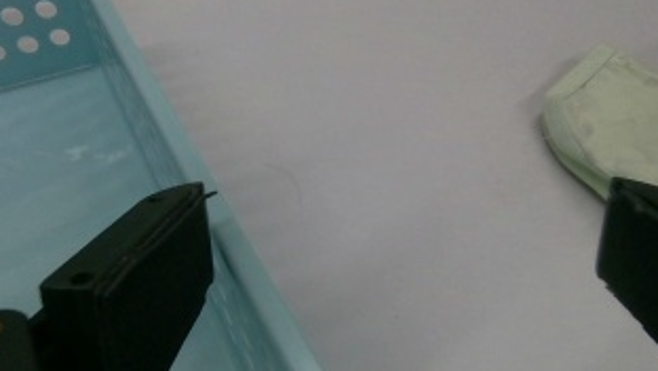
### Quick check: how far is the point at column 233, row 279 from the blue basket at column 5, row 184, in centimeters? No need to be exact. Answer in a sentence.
The distance from the point at column 233, row 279 to the blue basket at column 5, row 184 is 17 cm.

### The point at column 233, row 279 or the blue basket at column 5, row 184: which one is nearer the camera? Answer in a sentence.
The point at column 233, row 279 and the blue basket at column 5, row 184 differ in depth, and the closer of them is the point at column 233, row 279.

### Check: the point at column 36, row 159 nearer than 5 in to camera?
no

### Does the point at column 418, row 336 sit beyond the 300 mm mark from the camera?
no

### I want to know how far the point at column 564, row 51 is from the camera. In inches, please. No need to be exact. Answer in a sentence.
From the viewpoint of this photo, the point at column 564, row 51 is 11 in away.

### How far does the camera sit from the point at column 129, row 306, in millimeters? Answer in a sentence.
The point at column 129, row 306 sits 67 mm from the camera.

